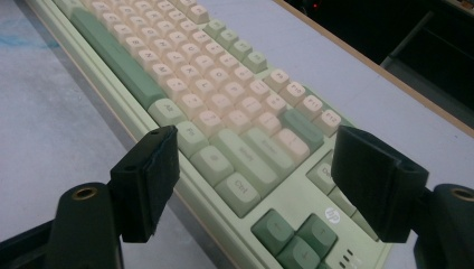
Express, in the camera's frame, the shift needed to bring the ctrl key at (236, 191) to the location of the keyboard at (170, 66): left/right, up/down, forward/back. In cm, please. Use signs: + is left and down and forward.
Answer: +5.3, -8.6, +5.7
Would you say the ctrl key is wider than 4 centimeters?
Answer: No.
